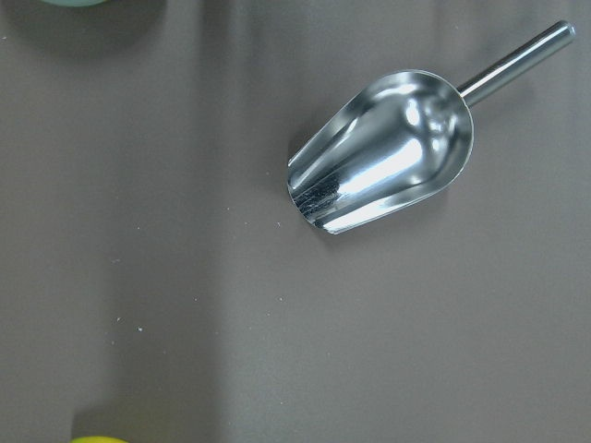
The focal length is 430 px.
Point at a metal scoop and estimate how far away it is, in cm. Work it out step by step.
Position in the image: (384, 152)
Endpoints: (397, 72), (468, 159)
Size in the image = √((468 - 397)² + (159 - 72)²) = 112 px
Physical size ≈ 8.4 cm
Distance from the camera = focal length × physical size / size in the image = 430 × 8.4 / 112 = 32.2 cm
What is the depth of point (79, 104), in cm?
34.6
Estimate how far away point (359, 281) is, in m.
0.356
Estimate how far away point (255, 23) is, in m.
0.352
